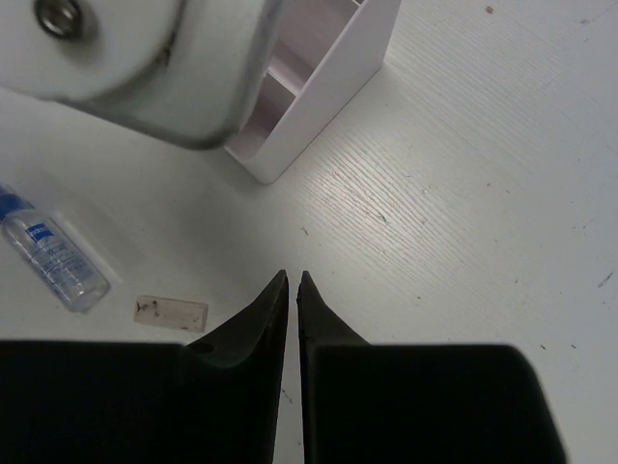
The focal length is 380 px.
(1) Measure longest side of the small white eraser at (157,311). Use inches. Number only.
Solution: 2.3
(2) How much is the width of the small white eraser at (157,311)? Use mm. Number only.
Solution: 21
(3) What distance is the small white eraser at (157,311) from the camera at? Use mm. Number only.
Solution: 299
